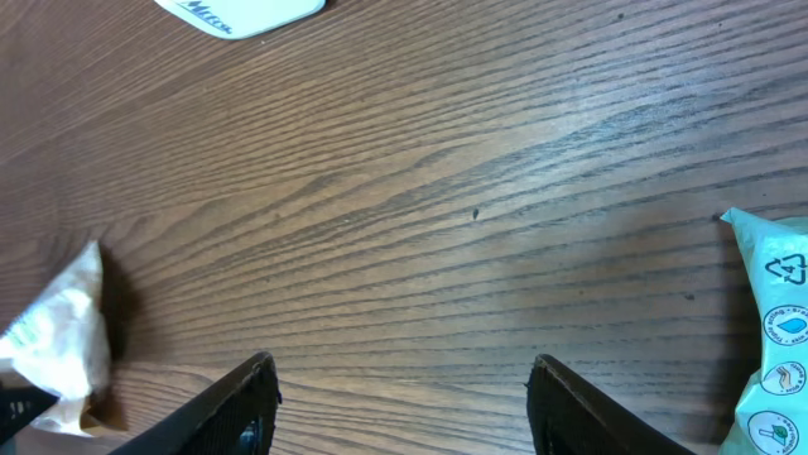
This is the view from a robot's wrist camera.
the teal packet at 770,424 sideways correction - Right by 114 mm.
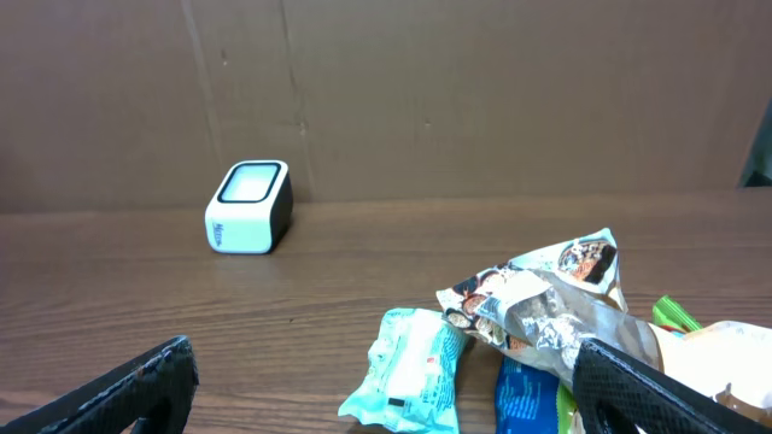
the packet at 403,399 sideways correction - Right by 13 mm.
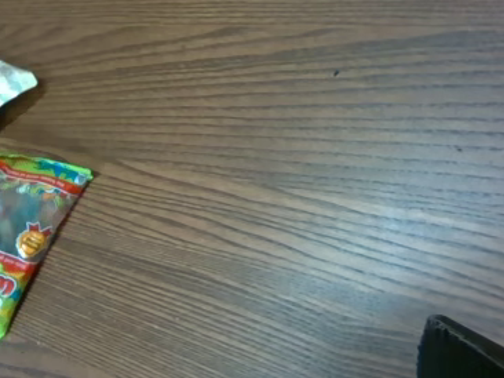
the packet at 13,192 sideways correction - Left by 154 mm.
